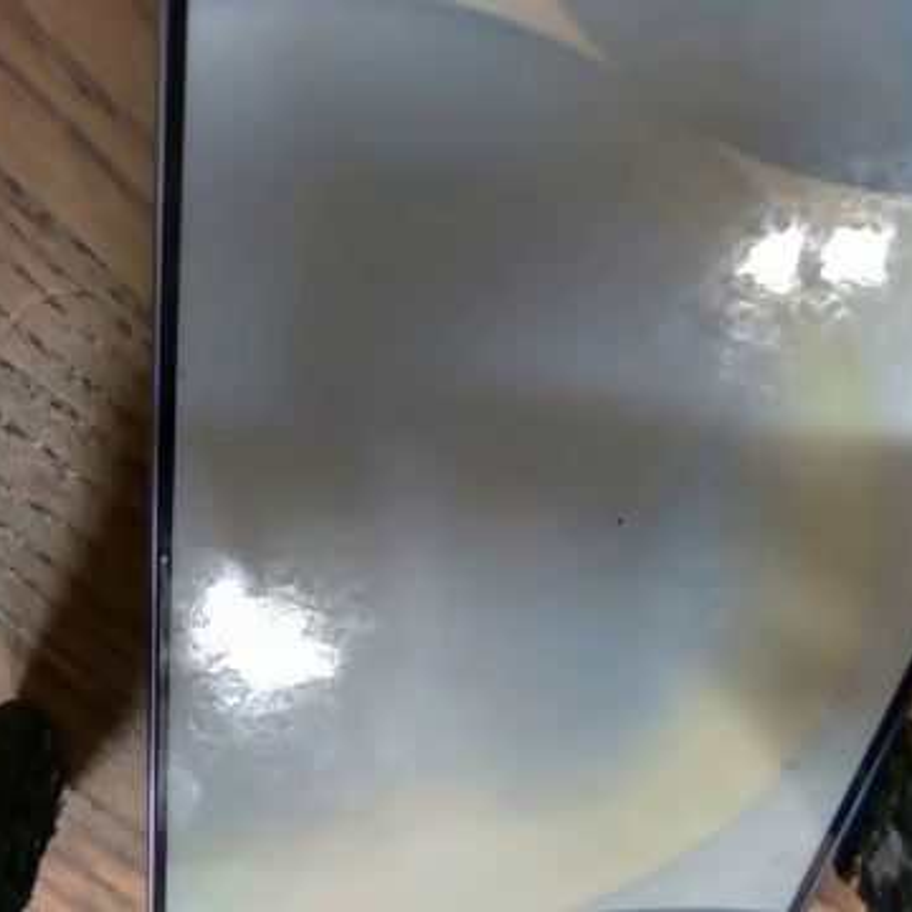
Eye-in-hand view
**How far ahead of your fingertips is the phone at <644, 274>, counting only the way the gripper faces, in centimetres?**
0.6 centimetres.

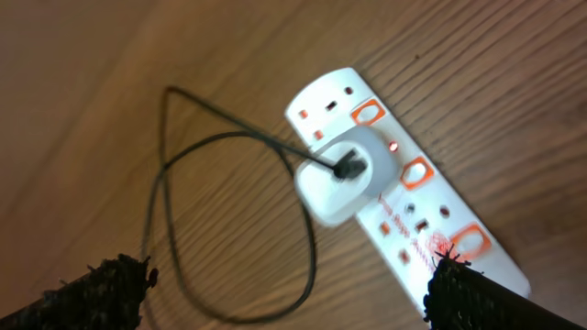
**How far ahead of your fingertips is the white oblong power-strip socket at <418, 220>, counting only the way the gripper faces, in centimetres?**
9.4 centimetres.

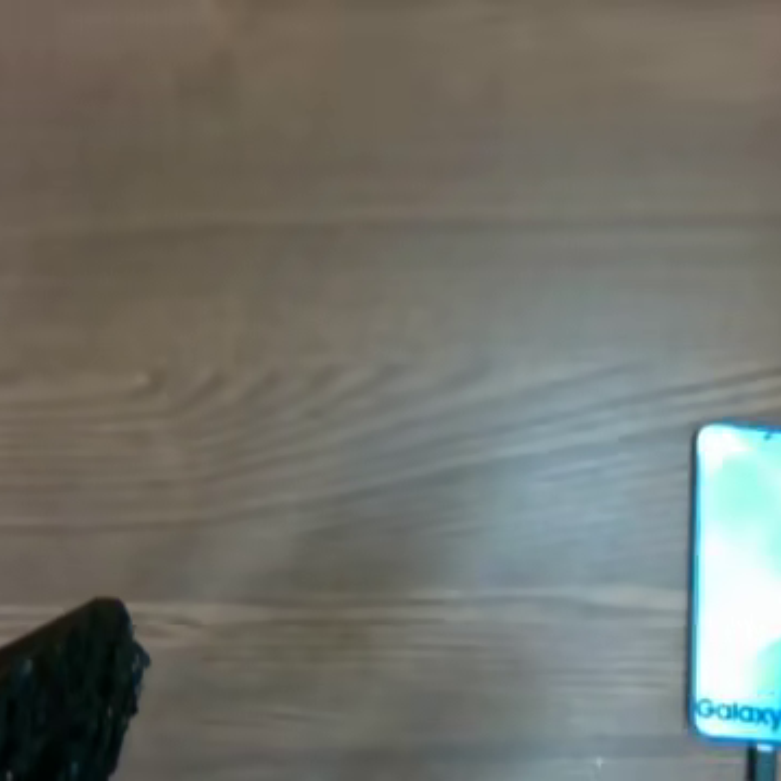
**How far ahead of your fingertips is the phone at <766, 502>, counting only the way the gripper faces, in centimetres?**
23.7 centimetres.

